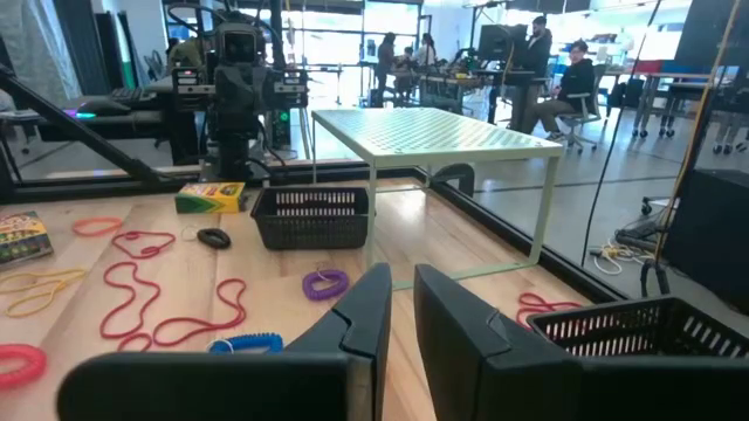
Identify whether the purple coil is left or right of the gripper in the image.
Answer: left
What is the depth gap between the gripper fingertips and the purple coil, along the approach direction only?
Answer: 28.7 cm
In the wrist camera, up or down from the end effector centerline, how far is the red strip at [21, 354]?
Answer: down: 16.2 cm
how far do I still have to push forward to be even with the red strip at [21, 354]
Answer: 15.3 cm
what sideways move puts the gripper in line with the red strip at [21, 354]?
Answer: left: 29.9 cm
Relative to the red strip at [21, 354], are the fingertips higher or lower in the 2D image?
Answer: higher
